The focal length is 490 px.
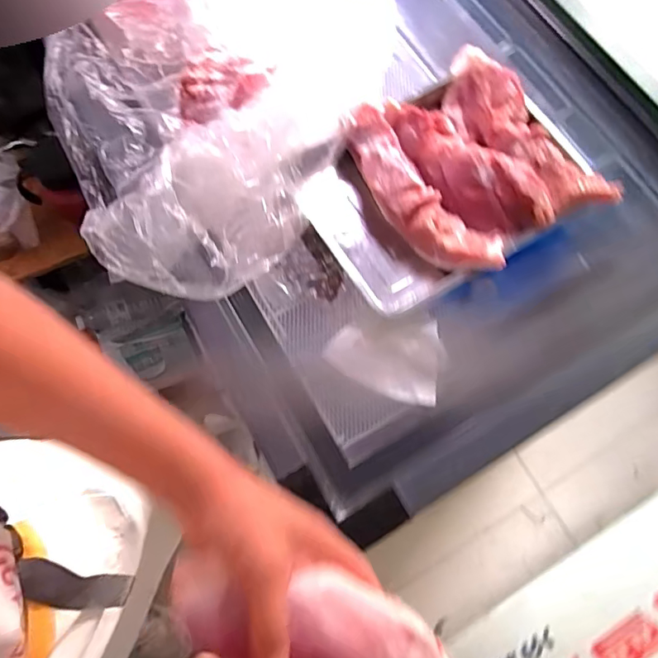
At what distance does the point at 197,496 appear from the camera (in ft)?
1.053

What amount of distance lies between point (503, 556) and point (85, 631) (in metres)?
1.186

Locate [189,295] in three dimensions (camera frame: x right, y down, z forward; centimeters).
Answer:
(-15.9, -3.8, 55.8)

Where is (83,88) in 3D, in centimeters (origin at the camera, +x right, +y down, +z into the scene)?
(-35.5, -34.7, 70.7)

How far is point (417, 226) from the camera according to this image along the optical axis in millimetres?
644

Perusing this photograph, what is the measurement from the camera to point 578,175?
68.1 cm

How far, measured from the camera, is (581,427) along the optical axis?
1.473 metres

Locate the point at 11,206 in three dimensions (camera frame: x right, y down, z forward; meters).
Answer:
(-0.677, -0.262, 1.046)

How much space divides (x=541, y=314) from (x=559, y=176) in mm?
193

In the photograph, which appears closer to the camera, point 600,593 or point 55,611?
point 55,611

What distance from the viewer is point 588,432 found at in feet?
4.813

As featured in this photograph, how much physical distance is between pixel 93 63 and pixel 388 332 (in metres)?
0.627

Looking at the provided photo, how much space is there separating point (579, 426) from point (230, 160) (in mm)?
1339

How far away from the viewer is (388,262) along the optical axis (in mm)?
687

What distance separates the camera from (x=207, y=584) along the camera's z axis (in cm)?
33.6

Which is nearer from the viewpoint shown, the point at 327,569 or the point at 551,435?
the point at 327,569

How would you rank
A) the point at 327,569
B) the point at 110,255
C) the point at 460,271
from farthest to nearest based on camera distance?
the point at 460,271
the point at 110,255
the point at 327,569

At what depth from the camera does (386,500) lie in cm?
56.2

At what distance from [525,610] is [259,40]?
136.8 centimetres

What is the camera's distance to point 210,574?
1.106ft

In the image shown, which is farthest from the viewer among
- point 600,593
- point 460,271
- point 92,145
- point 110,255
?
point 600,593

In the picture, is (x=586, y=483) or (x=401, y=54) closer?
(x=401, y=54)

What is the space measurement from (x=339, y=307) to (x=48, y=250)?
61.6 cm
